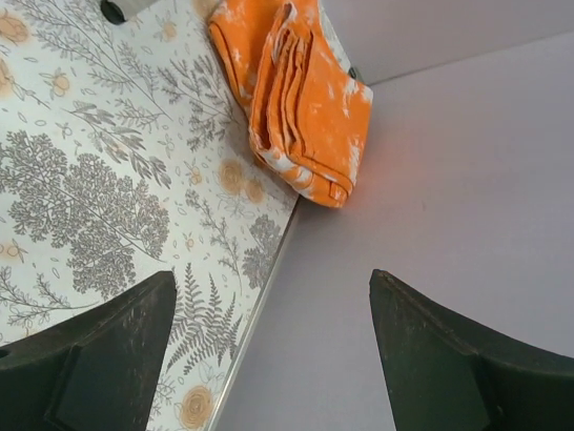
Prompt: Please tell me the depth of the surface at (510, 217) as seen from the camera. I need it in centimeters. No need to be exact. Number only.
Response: 44

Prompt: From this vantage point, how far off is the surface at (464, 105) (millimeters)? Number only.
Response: 591

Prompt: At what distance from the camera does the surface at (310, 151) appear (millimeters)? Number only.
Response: 451

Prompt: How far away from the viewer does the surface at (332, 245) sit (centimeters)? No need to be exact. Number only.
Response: 54

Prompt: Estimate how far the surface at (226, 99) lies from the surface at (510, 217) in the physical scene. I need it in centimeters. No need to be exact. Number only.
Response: 33

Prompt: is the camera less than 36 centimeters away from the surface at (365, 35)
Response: no

